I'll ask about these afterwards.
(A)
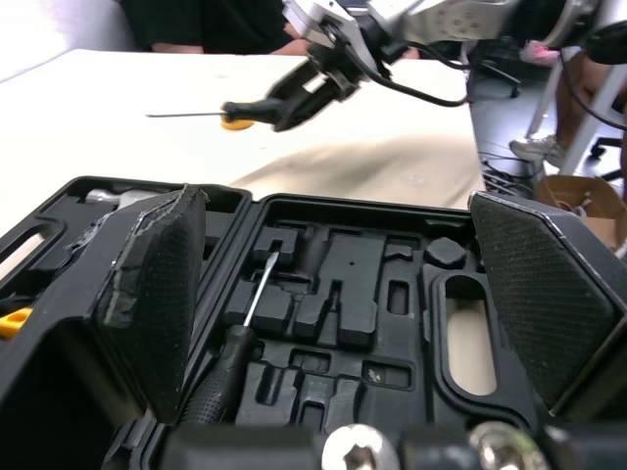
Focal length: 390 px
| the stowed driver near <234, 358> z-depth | 220 mm |
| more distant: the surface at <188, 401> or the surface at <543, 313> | The surface at <188, 401> |
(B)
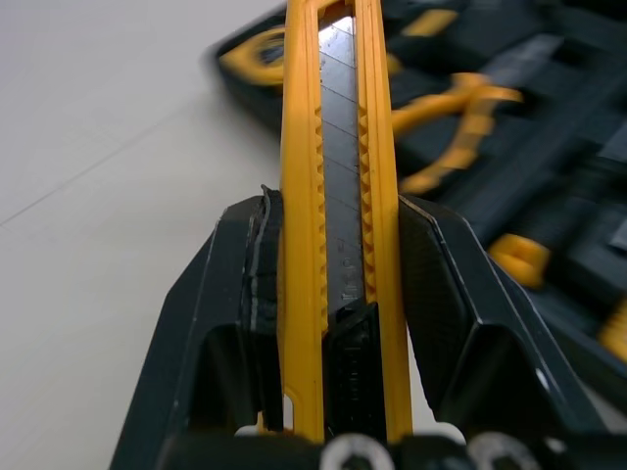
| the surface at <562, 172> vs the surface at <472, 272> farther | The surface at <562, 172> |
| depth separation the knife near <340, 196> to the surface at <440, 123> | 118 mm |
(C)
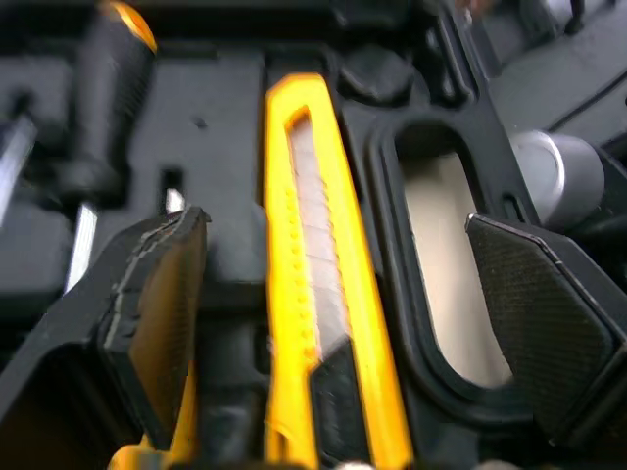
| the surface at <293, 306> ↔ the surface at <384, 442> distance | 37 mm |
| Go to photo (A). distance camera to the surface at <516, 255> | 79 mm |
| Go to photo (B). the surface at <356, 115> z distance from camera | 104 mm |
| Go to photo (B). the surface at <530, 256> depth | 161 mm |
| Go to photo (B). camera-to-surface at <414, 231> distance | 79 mm |
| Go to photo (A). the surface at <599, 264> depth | 61 mm |
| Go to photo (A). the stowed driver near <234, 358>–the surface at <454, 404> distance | 120 mm |
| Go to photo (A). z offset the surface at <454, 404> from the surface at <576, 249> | 129 mm |
